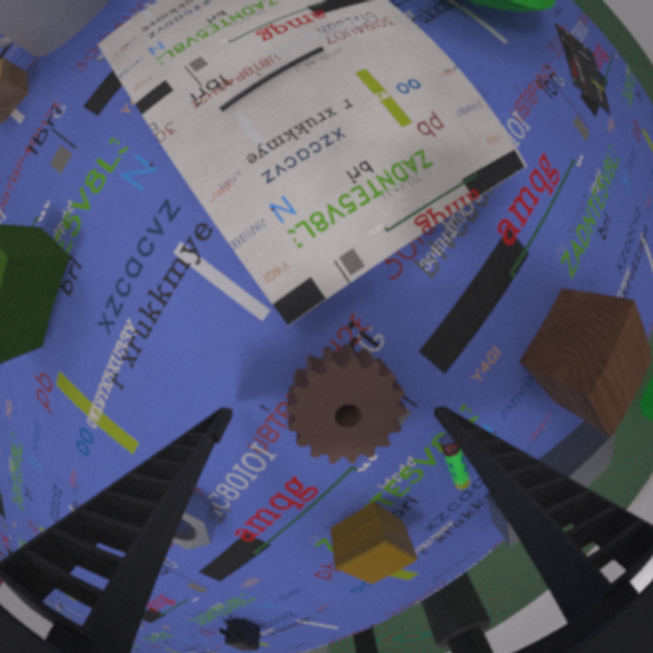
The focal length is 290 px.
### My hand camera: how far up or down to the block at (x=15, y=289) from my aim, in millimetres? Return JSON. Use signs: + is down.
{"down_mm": -65}

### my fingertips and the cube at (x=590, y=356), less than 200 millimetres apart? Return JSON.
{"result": true}

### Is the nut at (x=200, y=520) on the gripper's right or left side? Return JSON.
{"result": "left"}

